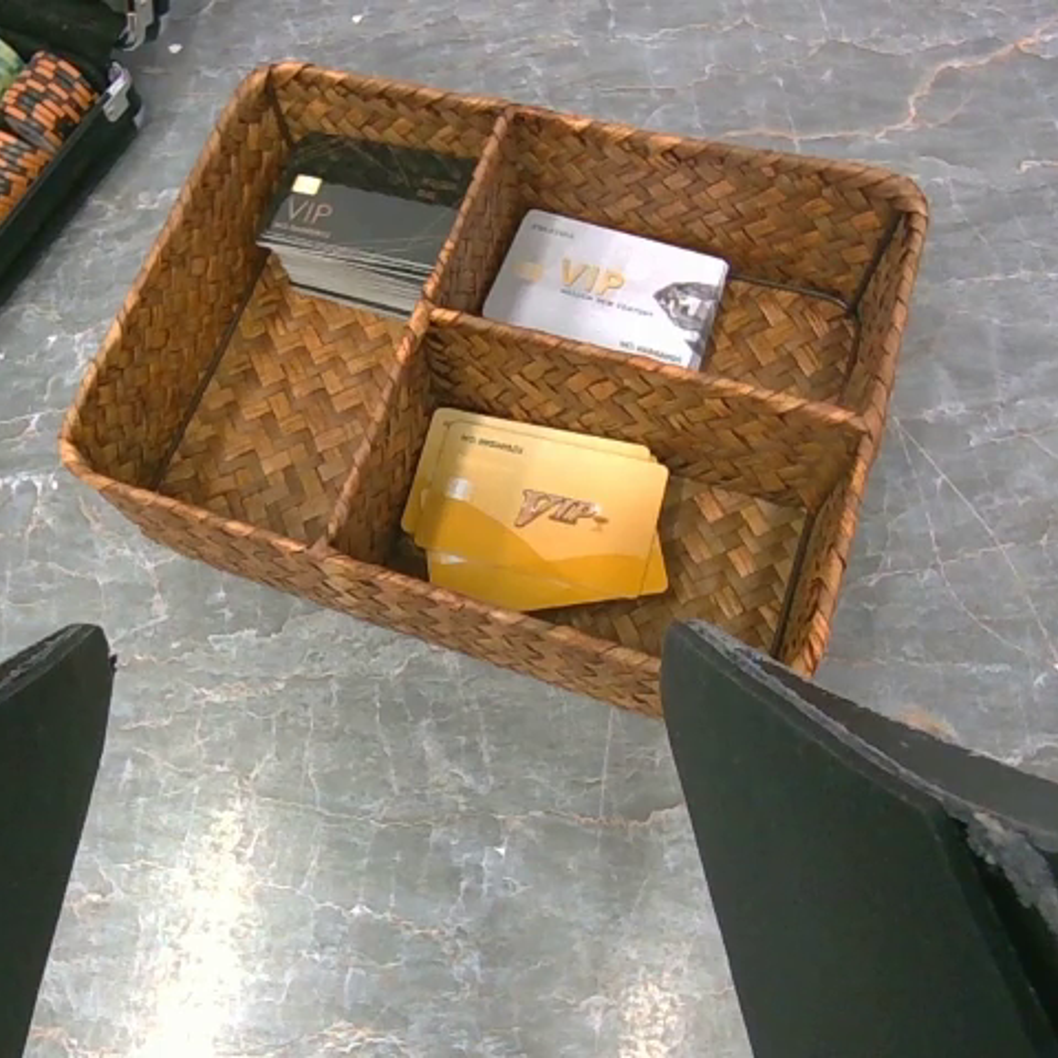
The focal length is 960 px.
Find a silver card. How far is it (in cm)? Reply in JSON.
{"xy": [609, 289], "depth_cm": 38.3}
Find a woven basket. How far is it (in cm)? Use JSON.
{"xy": [523, 622], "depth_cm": 28.6}
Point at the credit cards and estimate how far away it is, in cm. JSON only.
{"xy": [543, 512], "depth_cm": 35.5}
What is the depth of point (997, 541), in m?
0.35
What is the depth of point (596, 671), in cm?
30.0
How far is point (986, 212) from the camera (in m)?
0.40
